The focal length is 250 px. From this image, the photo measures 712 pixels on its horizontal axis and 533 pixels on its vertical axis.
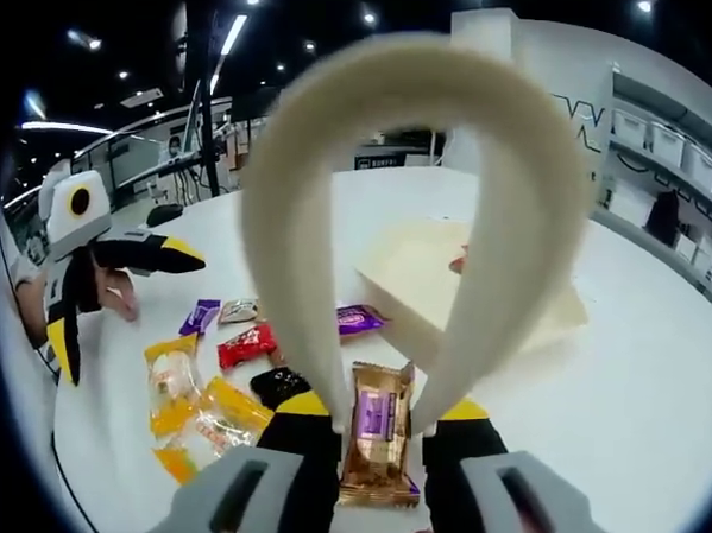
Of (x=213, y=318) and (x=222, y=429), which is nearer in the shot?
(x=222, y=429)

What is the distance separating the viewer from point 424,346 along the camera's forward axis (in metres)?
0.16

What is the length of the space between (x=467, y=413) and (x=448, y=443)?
0.062 feet

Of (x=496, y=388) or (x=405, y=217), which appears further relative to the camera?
(x=405, y=217)

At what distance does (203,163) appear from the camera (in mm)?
756

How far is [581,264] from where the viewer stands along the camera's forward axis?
274 millimetres

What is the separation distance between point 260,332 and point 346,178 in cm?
59.5

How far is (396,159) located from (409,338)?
240.1cm

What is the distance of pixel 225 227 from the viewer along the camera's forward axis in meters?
0.37

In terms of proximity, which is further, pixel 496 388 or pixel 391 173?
pixel 391 173

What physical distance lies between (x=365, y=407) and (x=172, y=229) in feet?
1.59

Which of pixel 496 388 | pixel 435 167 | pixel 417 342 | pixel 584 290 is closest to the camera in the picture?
pixel 496 388

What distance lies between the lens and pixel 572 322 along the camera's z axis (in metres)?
0.13

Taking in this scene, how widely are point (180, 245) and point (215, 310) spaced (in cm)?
6.8

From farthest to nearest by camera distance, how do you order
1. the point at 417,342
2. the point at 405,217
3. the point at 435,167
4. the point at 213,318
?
the point at 435,167
the point at 405,217
the point at 213,318
the point at 417,342

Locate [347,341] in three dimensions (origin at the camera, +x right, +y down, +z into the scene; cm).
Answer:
(-0.6, 5.2, 16.9)

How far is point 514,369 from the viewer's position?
138 millimetres

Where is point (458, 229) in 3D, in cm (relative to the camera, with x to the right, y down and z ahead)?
(12.6, -4.7, 29.0)

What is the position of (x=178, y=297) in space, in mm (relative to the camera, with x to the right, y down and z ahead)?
(-182, 29, 209)

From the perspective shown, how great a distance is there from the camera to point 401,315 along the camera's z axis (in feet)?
0.53

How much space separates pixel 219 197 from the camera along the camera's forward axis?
557mm

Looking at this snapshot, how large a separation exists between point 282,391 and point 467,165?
2.62m

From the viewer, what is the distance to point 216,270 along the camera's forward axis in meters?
0.25
